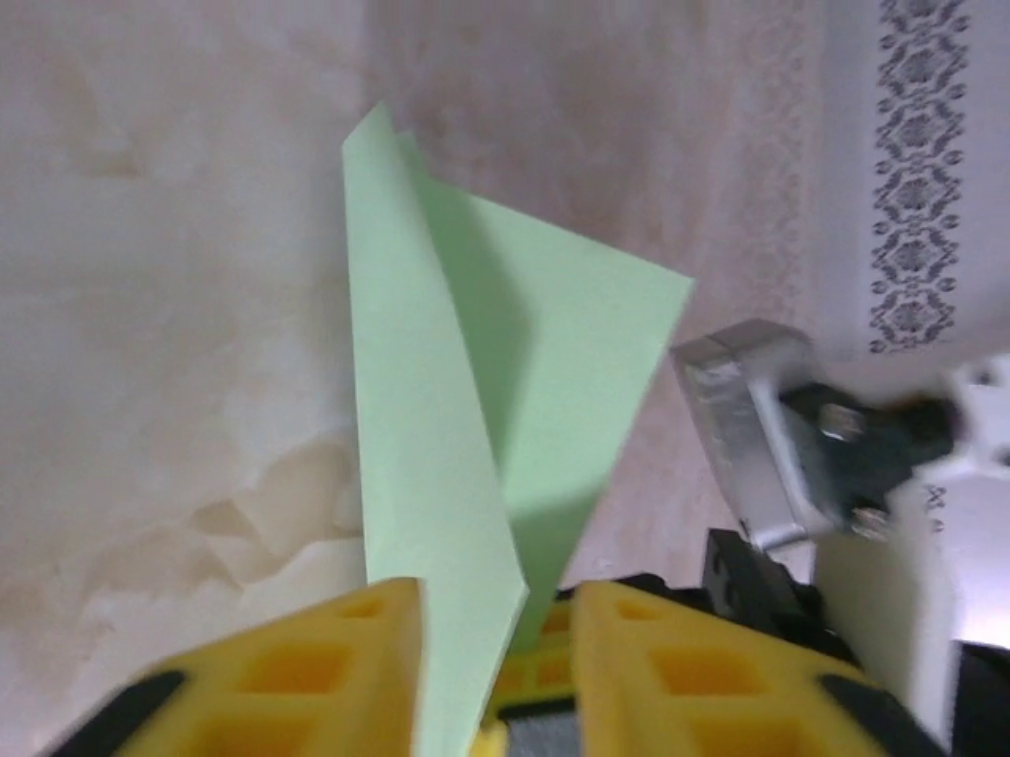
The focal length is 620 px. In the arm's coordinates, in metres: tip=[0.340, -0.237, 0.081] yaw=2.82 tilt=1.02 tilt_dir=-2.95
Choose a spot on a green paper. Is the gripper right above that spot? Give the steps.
Green paper: pixel (436, 524)
Where the gripper would land: (247, 537)
Error right in the image ≈ 0.017 m
Error up in the image ≈ 0.006 m
Image right, in the arm's axes = (cos(yaw), sin(yaw)) = (cos(2.82), sin(2.82)) = (-0.949, 0.316)
Image up, in the arm's axes = (-sin(yaw), cos(yaw)) = (-0.316, -0.949)
Move = error right × image right + error up × image up = 0.017 × (-0.949, 0.316) + 0.006 × (-0.316, -0.949) = (-0.018, 0.000) m
Target = tip + move = (0.340, -0.237) + (-0.018, 0.000) = (0.322, -0.237) m
Distance to move = √((-0.018)² + 0.000²) = 0.018 m
Lined up (within 0.02 m)? 0.018 < 0.02, so yes
